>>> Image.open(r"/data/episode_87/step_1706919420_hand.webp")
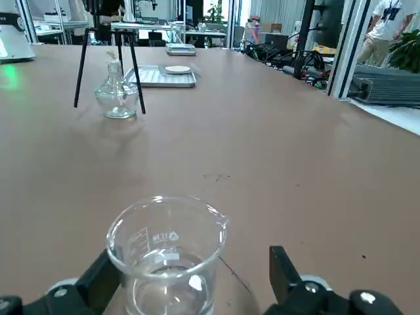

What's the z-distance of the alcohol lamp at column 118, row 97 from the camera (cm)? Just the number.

44.1

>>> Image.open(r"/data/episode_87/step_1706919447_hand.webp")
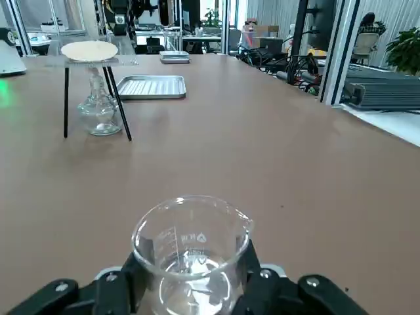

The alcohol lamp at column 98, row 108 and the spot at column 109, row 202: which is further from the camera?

alcohol lamp at column 98, row 108

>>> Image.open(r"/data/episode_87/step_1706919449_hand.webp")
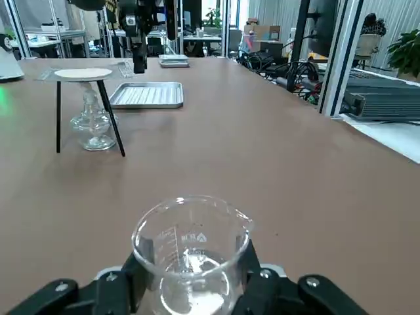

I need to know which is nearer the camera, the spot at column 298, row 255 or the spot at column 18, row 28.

spot at column 298, row 255

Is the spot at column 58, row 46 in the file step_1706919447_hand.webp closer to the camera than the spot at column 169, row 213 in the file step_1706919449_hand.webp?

no

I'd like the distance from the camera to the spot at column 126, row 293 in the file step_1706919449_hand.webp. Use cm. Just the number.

9.5

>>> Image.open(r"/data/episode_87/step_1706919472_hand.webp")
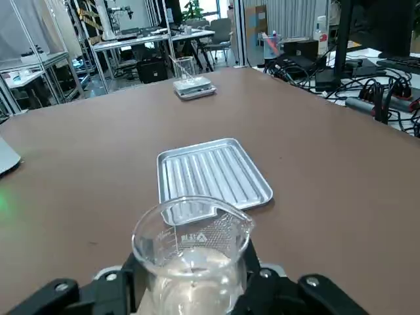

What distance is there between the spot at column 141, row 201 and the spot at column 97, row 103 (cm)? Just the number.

83.2

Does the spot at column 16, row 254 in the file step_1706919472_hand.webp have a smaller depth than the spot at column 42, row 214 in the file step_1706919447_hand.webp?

no

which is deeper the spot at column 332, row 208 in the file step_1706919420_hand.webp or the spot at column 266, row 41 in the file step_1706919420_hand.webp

spot at column 266, row 41 in the file step_1706919420_hand.webp

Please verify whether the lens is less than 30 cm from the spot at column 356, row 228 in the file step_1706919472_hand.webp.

no

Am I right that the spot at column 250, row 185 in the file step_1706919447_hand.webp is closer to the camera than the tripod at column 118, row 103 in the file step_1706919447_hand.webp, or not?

yes

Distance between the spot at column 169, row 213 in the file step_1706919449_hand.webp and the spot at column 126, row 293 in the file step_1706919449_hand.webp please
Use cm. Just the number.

7.6

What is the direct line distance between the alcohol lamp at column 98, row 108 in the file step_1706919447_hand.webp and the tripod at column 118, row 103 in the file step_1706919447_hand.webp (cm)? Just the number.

4.9

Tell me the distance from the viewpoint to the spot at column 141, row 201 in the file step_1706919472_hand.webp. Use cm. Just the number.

48.7

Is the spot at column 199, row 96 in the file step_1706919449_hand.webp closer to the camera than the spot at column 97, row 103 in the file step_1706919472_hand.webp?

yes

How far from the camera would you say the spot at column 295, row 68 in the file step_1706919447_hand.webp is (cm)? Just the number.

92.3

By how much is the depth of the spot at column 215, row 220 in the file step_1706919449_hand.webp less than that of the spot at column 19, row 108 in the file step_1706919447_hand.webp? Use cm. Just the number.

40.3

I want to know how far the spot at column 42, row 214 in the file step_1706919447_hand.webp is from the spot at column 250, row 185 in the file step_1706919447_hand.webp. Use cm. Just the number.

23.5

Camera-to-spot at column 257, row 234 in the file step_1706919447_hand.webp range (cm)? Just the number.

24.7

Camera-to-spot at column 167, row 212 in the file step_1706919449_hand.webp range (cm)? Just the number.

16.9

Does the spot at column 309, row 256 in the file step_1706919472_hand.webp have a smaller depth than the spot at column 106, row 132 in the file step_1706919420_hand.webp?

yes

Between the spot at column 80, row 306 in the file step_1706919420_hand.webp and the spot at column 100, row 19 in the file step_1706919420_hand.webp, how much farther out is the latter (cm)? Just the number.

27.5

